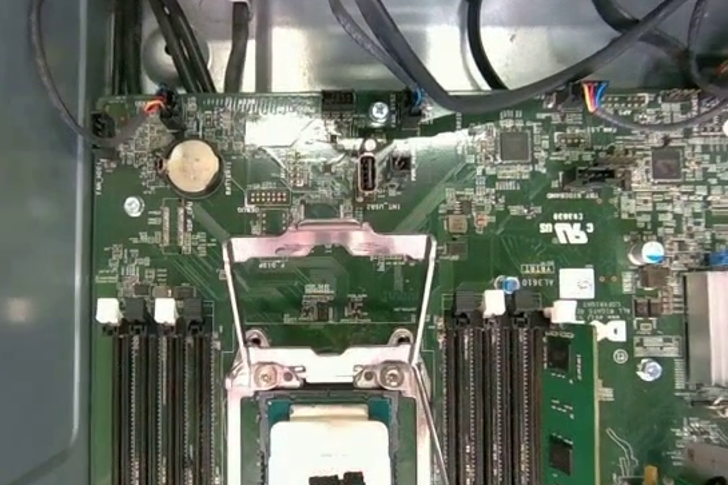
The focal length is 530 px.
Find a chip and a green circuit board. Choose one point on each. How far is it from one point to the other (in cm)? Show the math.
Chip: pixel (516, 148), depth ≈ 20.2 cm
Green circuit board: pixel (537, 198), depth ≈ 20.1 cm
Gap in the image plane ≈ 2.1 cm
Depth gap = 20.2 − 20.1 = 0.1 cm
Straight-line distance = √(gap in the image plane² + depth gap²) = √(2.1² + 0.1²) = 2.1 cm
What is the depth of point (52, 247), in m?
0.179
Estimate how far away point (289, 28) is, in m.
0.221
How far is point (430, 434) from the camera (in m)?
0.196
